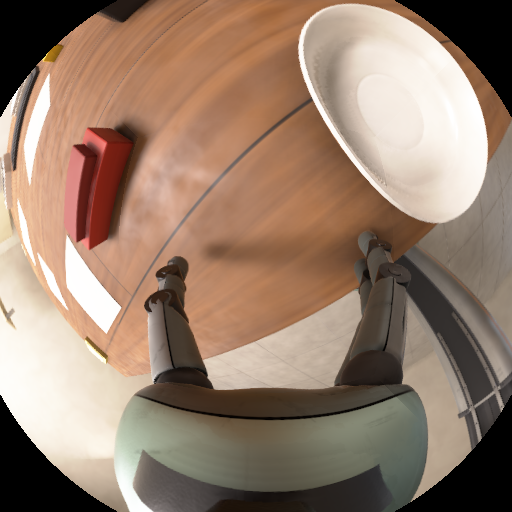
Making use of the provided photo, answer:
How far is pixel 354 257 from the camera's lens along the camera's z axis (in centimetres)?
13.8

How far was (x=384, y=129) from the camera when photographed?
0.080 metres

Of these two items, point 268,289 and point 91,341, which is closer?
point 268,289

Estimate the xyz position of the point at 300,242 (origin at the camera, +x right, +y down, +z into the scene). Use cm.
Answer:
(3.6, -1.1, 14.0)

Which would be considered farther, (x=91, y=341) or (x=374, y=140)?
(x=91, y=341)

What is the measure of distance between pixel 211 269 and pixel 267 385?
2.446 meters

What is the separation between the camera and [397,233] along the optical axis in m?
0.121

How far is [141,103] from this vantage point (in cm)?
9.5

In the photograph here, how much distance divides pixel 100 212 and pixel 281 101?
0.199 meters

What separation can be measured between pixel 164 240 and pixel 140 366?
50.8 cm

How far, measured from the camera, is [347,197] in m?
0.117

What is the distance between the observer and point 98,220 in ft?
0.439

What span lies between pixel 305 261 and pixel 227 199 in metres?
0.083

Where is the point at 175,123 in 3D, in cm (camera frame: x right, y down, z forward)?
(-6.7, -11.0, 10.6)

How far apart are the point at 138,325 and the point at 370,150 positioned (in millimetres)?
389

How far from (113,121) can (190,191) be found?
0.446ft

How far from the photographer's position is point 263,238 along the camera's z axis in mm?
143

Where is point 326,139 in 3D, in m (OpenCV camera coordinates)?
(0.051, -0.084, 0.100)

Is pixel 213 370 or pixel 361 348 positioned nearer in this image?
pixel 361 348

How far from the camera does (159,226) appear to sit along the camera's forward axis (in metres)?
0.152

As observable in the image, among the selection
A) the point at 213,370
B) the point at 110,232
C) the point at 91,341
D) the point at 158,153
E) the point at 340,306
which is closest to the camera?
the point at 158,153

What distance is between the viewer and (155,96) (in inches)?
3.62

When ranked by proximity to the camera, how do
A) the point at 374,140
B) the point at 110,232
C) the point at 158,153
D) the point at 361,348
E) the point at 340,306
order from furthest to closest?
the point at 340,306 → the point at 110,232 → the point at 158,153 → the point at 374,140 → the point at 361,348
